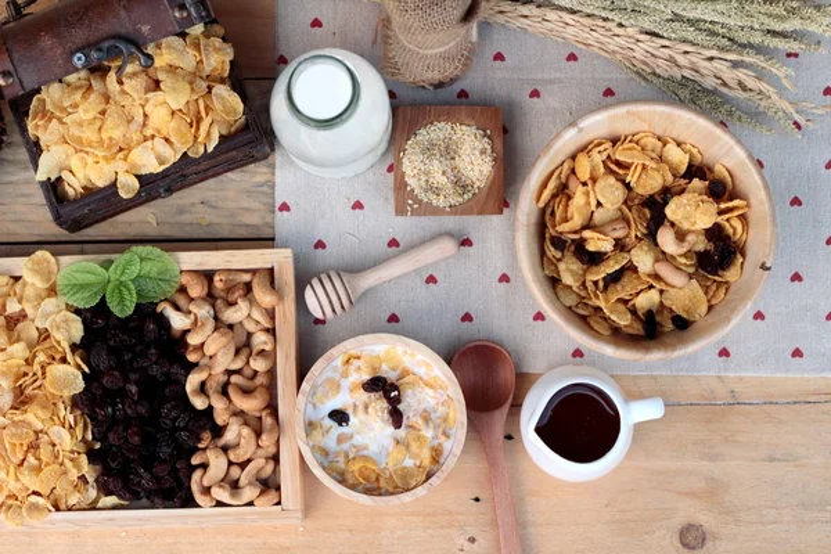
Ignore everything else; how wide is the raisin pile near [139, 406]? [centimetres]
6.9
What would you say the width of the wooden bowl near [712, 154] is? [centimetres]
17.0
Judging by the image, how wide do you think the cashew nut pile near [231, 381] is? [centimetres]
5.8
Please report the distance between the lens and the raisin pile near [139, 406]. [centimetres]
85.8
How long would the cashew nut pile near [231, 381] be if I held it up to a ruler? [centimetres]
16.2
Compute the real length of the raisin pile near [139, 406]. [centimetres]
14.4
